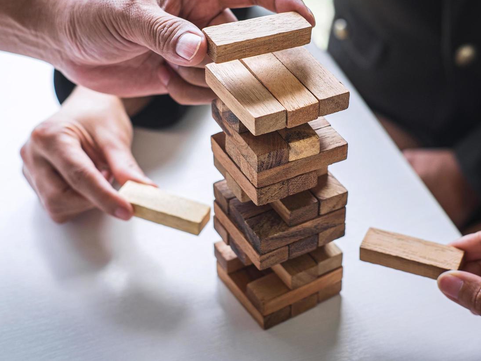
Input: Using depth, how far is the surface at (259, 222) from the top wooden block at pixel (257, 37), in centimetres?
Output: 12.3 cm
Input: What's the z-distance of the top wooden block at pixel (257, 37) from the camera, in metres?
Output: 0.540 m
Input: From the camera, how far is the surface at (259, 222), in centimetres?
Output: 58.6 cm
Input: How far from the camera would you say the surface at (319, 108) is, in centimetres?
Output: 54.0 cm
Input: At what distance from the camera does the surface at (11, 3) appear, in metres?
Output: 0.667 m
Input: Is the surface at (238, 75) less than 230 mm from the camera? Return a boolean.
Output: False
